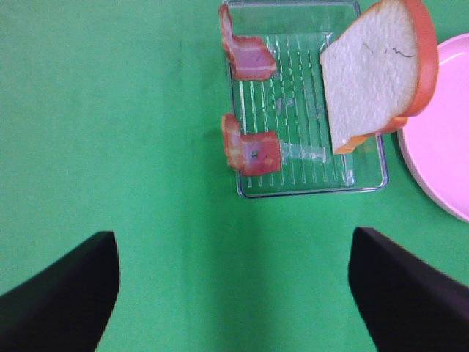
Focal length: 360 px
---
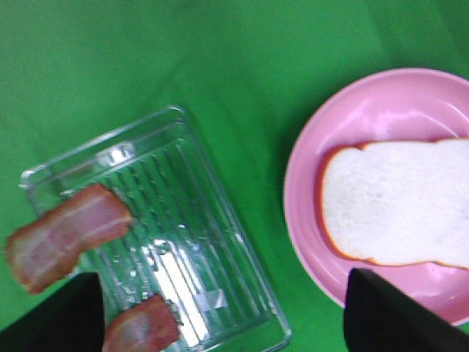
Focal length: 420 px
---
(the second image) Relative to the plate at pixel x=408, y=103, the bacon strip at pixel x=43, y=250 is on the left in the image.
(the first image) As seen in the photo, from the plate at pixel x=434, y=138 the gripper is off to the left.
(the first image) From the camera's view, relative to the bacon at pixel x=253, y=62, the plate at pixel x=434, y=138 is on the right.
